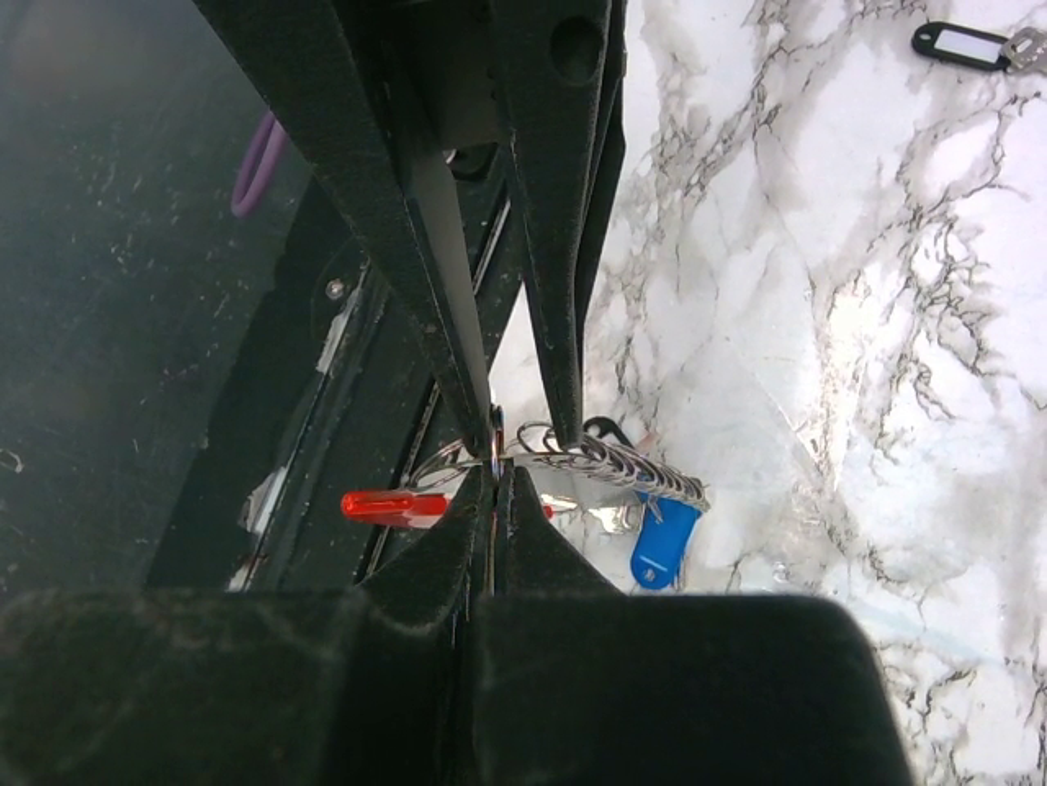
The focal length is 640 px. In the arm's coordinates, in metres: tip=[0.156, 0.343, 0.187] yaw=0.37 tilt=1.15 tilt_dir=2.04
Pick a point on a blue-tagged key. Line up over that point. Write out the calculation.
Blue-tagged key: at (656, 564)
Going straight down, the gripper lands at: (592, 528)
Gap right in the picture ≈ 0.030 m
Gap up in the picture ≈ -0.018 m
Picture right, in the arm's axes = (cos(yaw), sin(yaw)) = (cos(0.37), sin(0.37)) = (0.932, 0.362)
Picture up, in the arm's axes = (-sin(yaw), cos(yaw)) = (-0.362, 0.932)
Move = gap right × picture right + gap up × picture up = 0.030 × (0.932, 0.362) + (-0.018) × (-0.362, 0.932) = (0.034, -0.006) m
Goal = tip + move = (0.156, 0.343) + (0.034, -0.006) = (0.190, 0.337) m
Length of the move = √(0.034² + (-0.006)²) = 0.035 m
Lined up already (within 0.02 m)? 0.035 ≥ 0.02, so no
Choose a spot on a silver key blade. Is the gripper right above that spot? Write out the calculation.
Silver key blade: at (1016, 48)
Going straight down, the gripper lands at: (592, 528)
Gap right in the picture ≈ 0.223 m
Gap up in the picture ≈ 0.228 m
Picture right, in the arm's axes = (cos(yaw), sin(yaw)) = (cos(0.37), sin(0.37)) = (0.932, 0.362)
Picture up, in the arm's axes = (-sin(yaw), cos(yaw)) = (-0.362, 0.932)
Move = gap right × picture right + gap up × picture up = 0.223 × (0.932, 0.362) + 0.228 × (-0.362, 0.932) = (0.125, 0.293) m
Goal = tip + move = (0.156, 0.343) + (0.125, 0.293) = (0.281, 0.636) m
Length of the move = √(0.125² + 0.293²) = 0.319 m
Lined up (within 0.02 m)? 0.319 ≥ 0.02, so no
